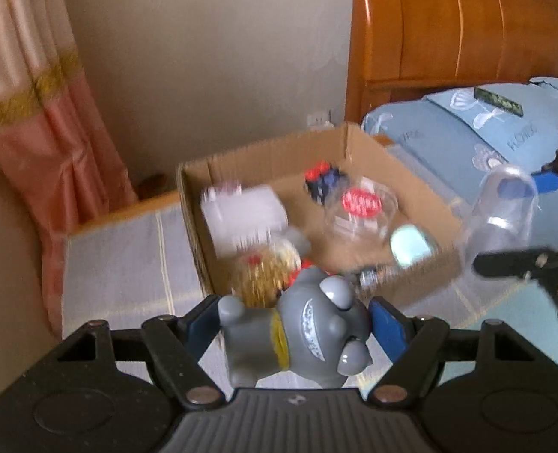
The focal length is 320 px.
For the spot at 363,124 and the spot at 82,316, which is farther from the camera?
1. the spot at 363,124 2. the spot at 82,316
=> 1
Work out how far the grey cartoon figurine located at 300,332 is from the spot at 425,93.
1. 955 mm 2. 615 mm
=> 1
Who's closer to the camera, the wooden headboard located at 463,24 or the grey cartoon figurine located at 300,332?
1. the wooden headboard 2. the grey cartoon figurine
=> 2
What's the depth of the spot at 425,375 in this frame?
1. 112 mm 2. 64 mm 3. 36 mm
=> 2
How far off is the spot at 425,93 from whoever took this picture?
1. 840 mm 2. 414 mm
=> 1
